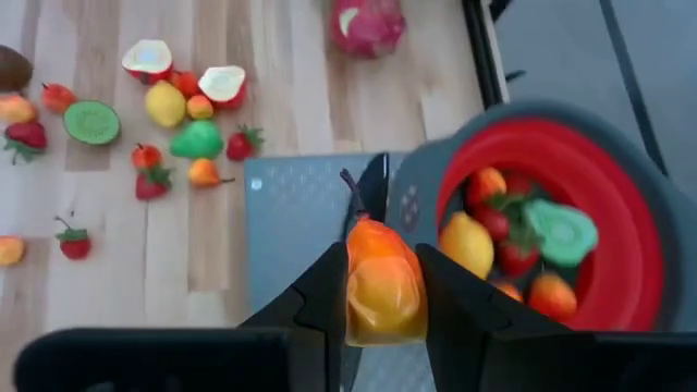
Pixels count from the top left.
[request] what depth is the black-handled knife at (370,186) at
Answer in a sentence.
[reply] From where the picture was taken, the black-handled knife at (370,186) is about 299 mm away.
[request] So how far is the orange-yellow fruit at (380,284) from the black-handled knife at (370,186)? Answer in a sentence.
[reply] The black-handled knife at (370,186) lies at a distance from the orange-yellow fruit at (380,284) of about 210 mm.
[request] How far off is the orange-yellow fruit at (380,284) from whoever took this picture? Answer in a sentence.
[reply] The distance between the lens and the orange-yellow fruit at (380,284) is 92 mm.
